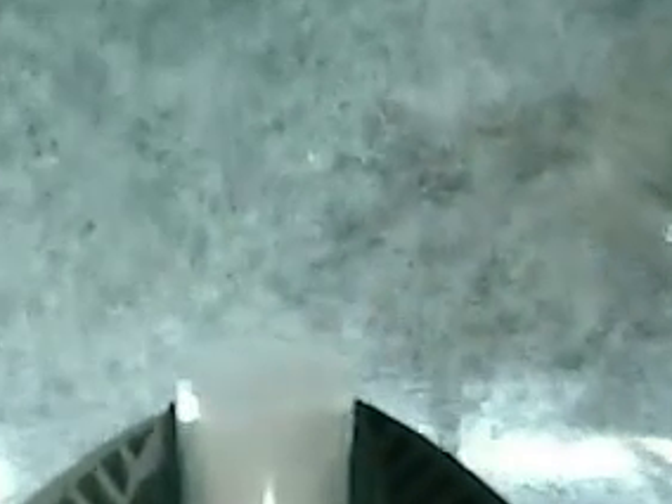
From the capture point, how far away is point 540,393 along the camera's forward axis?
18.4cm

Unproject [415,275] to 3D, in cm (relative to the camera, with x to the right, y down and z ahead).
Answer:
(1.3, 0.4, 17.3)

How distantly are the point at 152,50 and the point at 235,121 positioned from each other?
0.016 meters

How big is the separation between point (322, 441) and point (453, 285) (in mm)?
59

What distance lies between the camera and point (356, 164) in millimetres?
165

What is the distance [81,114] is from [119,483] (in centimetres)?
6.4

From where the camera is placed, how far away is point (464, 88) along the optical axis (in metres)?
0.163

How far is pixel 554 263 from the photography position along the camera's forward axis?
17.5cm

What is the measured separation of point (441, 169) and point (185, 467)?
67 millimetres

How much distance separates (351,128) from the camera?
163 mm

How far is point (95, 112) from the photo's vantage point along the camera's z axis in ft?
0.517

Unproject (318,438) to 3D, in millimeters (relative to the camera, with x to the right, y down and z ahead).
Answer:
(-2, 22, 122)

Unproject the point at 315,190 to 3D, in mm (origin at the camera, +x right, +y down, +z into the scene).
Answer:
(-3, -9, 166)

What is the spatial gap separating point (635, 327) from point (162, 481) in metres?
0.095

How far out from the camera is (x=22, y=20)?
152mm

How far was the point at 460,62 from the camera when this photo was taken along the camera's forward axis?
0.529 ft

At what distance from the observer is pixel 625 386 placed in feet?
0.610

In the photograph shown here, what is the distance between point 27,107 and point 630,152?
92 mm
